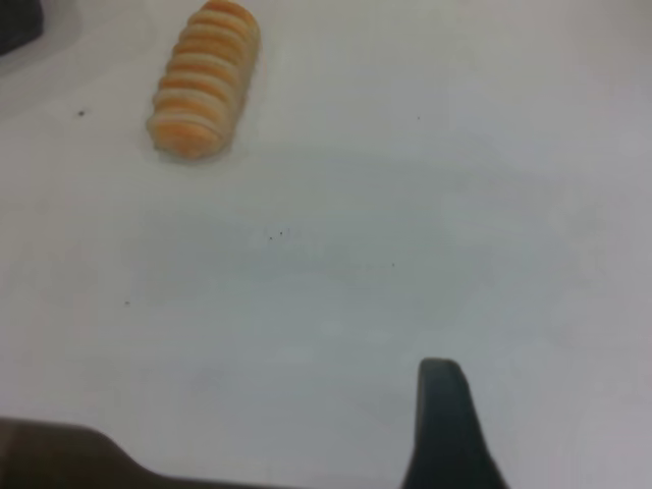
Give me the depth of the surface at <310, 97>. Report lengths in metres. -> roughly 0.527 metres
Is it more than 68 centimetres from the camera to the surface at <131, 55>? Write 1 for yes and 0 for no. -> 0
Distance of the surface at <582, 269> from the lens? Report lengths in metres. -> roughly 0.464 metres
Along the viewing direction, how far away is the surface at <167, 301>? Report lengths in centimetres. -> roughly 44.3 centimetres
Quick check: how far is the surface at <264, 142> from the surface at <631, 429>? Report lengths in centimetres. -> roughly 33.8 centimetres
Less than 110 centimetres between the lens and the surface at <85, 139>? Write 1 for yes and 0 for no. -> 1
